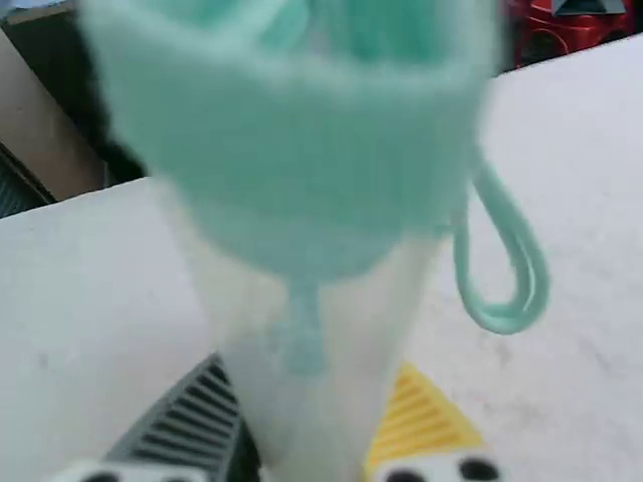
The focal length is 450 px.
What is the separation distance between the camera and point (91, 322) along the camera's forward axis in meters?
0.32

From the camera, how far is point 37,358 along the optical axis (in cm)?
30.7

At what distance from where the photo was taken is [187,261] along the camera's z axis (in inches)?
14.03

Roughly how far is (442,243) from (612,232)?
123 millimetres

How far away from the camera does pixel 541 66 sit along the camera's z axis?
49.5 centimetres

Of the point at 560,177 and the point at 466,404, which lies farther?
the point at 560,177

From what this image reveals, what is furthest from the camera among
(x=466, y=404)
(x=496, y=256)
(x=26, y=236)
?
(x=26, y=236)

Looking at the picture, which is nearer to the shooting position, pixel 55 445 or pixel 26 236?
pixel 55 445

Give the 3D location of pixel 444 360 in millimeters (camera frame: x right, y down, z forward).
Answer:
(71, 67, 260)

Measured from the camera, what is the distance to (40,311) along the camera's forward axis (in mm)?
339

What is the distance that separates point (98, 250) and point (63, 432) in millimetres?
162

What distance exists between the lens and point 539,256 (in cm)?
30.6

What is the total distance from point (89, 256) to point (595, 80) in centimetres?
50.4

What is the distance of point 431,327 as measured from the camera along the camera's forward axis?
27.5 cm

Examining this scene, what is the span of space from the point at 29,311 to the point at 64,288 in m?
0.03

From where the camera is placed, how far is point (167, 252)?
368 millimetres

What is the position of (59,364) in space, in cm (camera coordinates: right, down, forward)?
(-17.3, 8.0, 30.1)

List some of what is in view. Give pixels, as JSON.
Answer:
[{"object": "pouch", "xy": [300, 200]}]
